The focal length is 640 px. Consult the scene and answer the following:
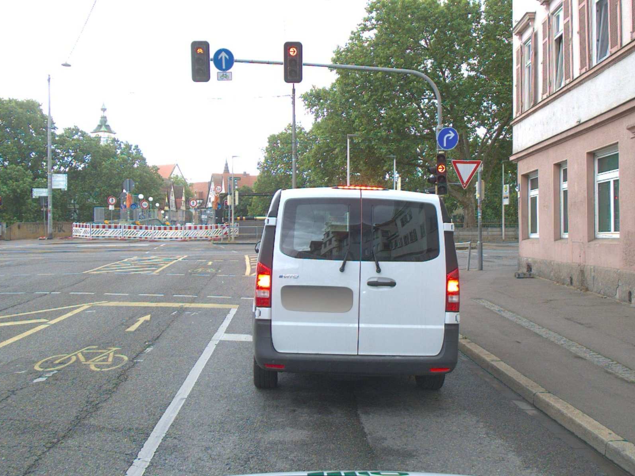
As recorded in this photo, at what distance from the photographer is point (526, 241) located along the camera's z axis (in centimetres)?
1869

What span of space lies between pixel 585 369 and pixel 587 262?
313 inches

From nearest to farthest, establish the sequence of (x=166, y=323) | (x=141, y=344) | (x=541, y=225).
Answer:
(x=141, y=344)
(x=166, y=323)
(x=541, y=225)

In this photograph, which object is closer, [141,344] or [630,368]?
[630,368]

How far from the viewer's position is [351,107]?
4435cm

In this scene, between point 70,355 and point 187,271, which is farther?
point 187,271

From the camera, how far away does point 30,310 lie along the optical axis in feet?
36.1

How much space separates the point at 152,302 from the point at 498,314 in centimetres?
642

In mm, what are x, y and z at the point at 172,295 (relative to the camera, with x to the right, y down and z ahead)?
(-3031, 1145, 13451)

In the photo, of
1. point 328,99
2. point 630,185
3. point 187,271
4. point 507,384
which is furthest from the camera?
point 328,99

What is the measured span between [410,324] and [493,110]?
1840 inches

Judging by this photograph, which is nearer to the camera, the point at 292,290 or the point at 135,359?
the point at 292,290

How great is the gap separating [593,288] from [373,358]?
32.8 feet

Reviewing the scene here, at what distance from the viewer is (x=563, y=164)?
635 inches

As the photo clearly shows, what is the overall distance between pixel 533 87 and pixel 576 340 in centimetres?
1041

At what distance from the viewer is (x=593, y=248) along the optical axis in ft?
45.4

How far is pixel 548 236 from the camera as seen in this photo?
1675 cm

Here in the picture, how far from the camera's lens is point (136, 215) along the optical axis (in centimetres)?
5014

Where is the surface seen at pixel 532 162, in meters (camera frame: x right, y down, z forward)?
(6.06, -2.03, 17.96)

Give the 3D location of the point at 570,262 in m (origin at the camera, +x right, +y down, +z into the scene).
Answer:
(6.00, 0.56, 15.11)

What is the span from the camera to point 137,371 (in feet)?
22.5

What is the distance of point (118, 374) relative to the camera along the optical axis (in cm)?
669

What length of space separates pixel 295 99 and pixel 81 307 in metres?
36.0
